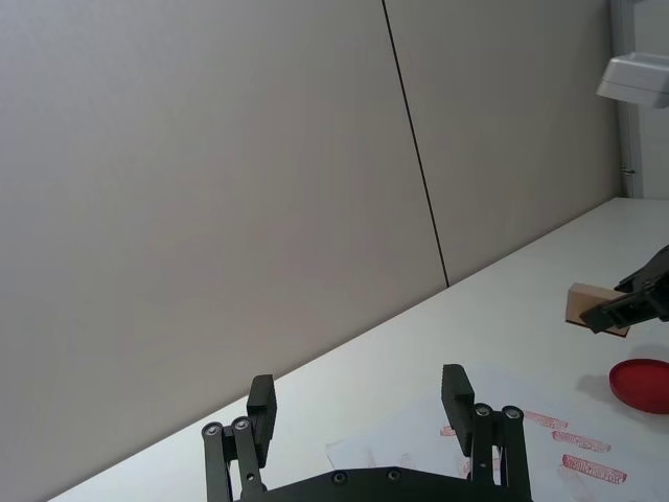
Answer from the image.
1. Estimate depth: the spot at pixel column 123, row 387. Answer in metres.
0.464 metres
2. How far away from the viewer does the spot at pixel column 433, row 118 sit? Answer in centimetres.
59.4 centimetres
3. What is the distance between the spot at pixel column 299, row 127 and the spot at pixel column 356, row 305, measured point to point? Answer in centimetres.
25.6 centimetres
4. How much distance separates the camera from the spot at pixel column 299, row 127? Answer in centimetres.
50.7 centimetres
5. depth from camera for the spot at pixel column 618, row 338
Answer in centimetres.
43.8 centimetres
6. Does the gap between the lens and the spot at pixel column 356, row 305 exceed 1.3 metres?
nope
